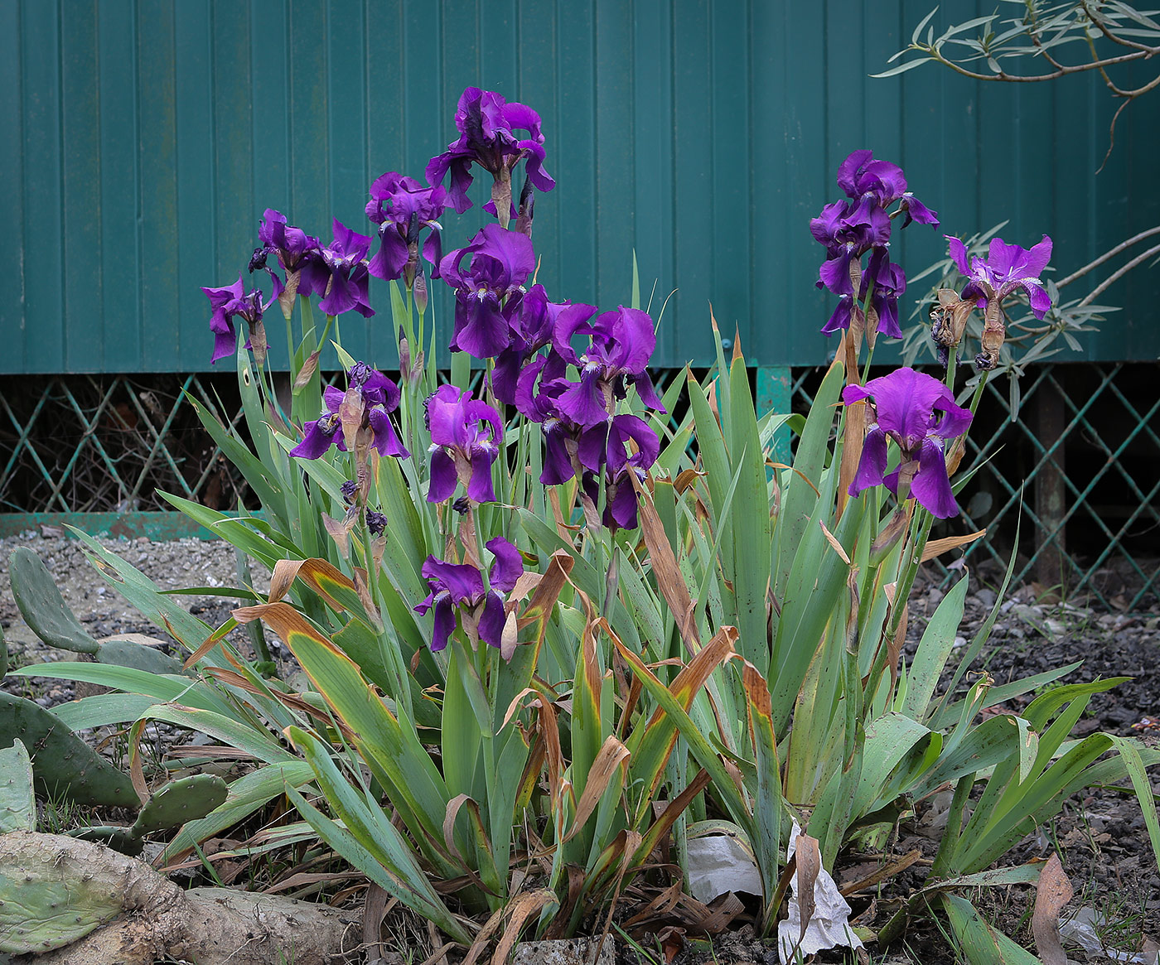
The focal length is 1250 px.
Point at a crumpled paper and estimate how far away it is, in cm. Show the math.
Position in the image: (721, 866)
Edge pixels: (689, 858), (760, 877)
Span in pixels = sqrt((760 - 689)^2 + (877 - 858)^2) = 73 px
Physical span ≈ 6.0 cm
Depth = focal length * physical span / span in pixels = 1250 * 6.0 / 73 = 102.7 cm
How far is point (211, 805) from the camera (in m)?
1.006
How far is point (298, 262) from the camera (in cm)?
120.9
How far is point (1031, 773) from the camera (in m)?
0.998
